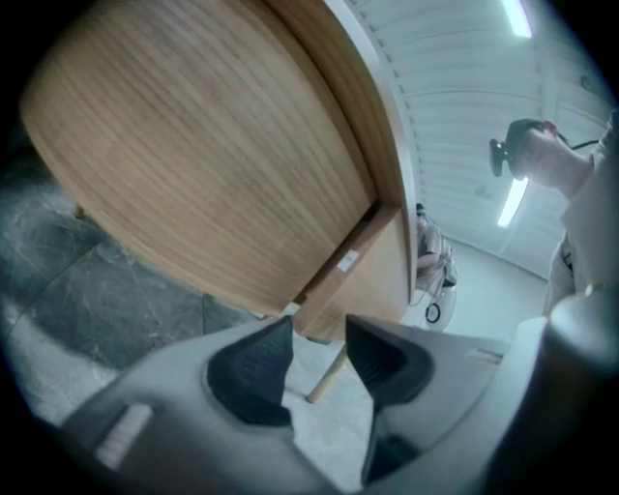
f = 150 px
Prompt: From the camera, how far is point column 426, row 171? In feet, please. Answer in a sentence.
Response: Measured from the camera, point column 426, row 171 is 6.8 ft away.

Prompt: From the camera, how far is point column 438, row 190? In feet, please. Answer in a sentence.
Response: Measured from the camera, point column 438, row 190 is 7.1 ft away.

Prompt: From the camera, how far is point column 434, row 219? In feet, please. Answer in a sentence.
Response: Measured from the camera, point column 434, row 219 is 9.0 ft away.

